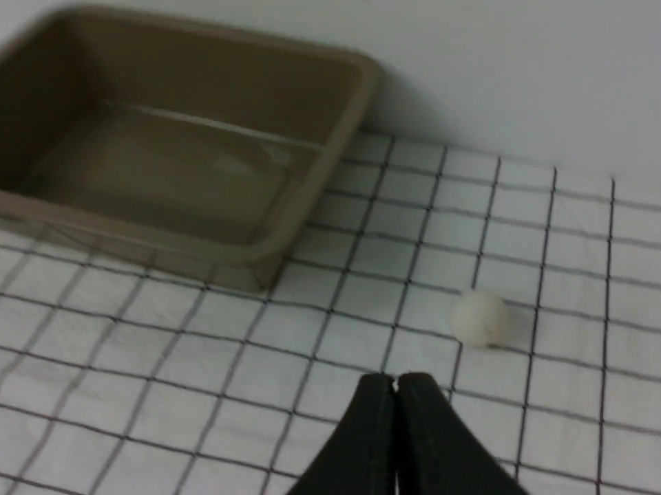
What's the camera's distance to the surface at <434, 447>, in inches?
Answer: 3.4 inches.
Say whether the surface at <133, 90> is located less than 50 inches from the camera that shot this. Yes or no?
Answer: Yes.
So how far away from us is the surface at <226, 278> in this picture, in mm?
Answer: 449 millimetres.
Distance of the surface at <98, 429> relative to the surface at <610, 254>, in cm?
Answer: 38.0 centimetres.
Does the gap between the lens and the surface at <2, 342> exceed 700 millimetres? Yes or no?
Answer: No.
